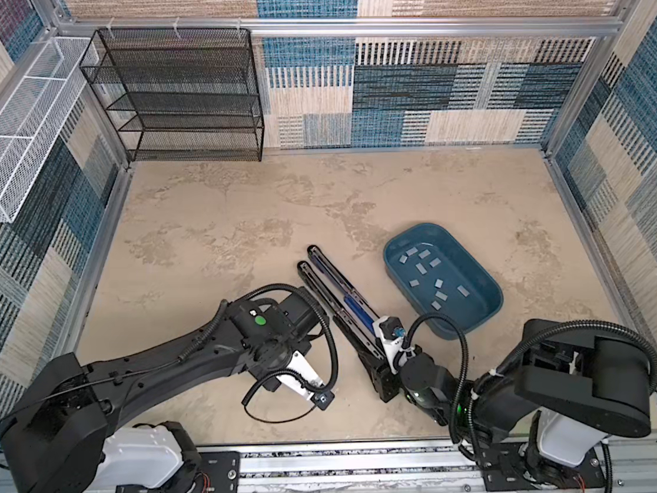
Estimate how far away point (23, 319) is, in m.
0.853
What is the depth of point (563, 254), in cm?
102.5
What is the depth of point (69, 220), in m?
1.013
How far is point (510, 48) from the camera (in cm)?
104.4
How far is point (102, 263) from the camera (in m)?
1.033
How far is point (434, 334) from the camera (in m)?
0.892
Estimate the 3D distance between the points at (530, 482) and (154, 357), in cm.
65.0
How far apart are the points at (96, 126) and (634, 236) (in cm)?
128.7
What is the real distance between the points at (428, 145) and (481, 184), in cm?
19.3
